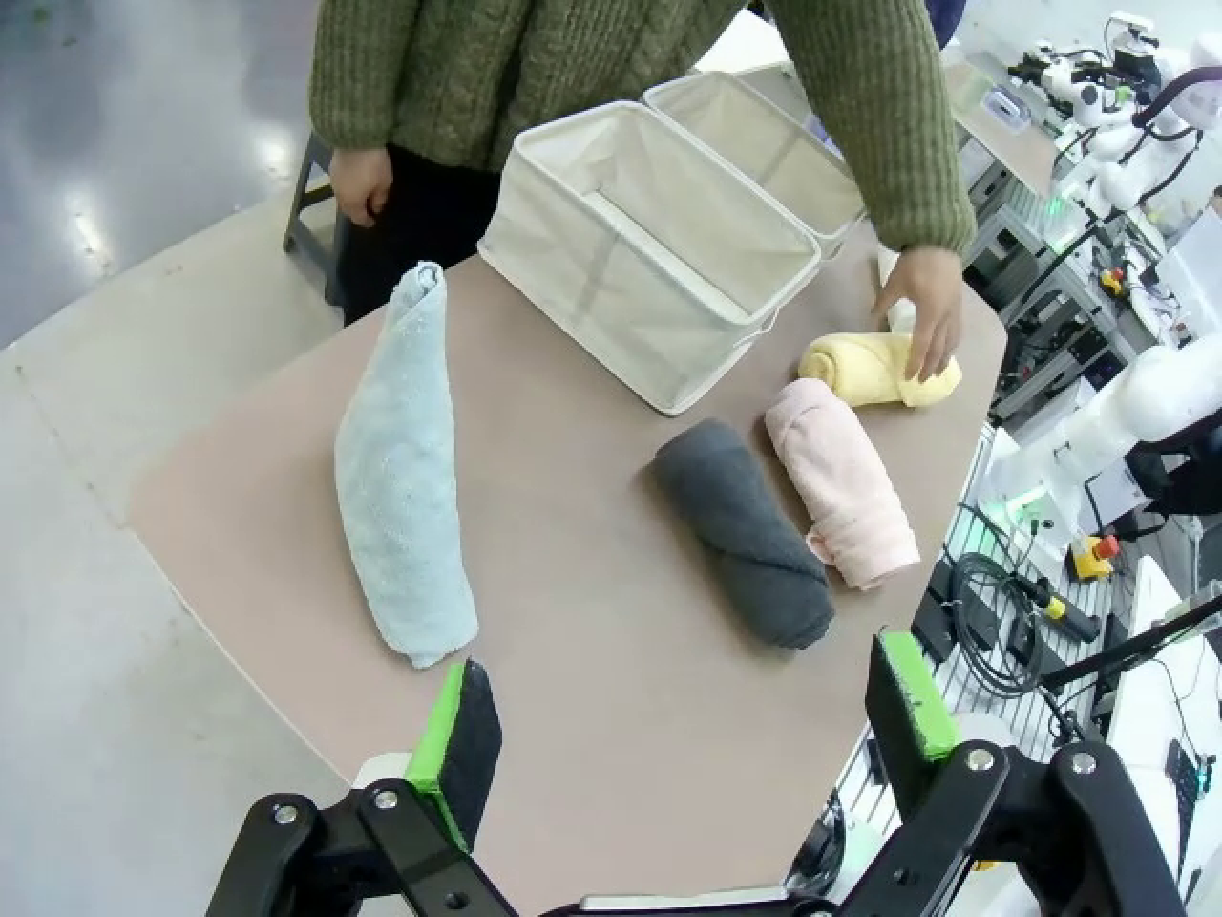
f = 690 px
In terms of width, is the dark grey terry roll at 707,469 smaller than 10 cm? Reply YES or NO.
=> YES.
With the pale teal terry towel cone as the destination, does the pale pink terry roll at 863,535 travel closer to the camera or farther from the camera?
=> Closer.
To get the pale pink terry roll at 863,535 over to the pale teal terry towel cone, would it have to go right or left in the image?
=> Left.
